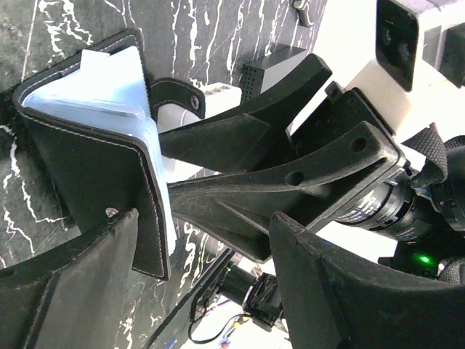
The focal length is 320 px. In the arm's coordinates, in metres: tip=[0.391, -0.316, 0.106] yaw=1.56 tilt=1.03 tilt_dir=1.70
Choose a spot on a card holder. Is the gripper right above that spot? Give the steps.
Card holder: pixel (97, 160)
Spot straight below the gripper: (168, 199)
Error right in the picture ≈ -0.015 m
Error up in the picture ≈ 0.025 m
Picture right, in the arm's axes = (cos(yaw), sin(yaw)) = (cos(1.56), sin(1.56)) = (0.011, 1.000)
Picture up, in the arm's axes = (-sin(yaw), cos(yaw)) = (-1.000, 0.011)
Move = error right × picture right + error up × picture up = -0.015 × (0.011, 1.000) + 0.025 × (-1.000, 0.011) = (-0.025, -0.015) m
Target = tip + move = (0.391, -0.316) + (-0.025, -0.015) = (0.366, -0.331) m
Length of the move = √((-0.025)² + (-0.015)²) = 0.029 m
Lined up (within 0.02 m)? 0.029 ≥ 0.02, so no
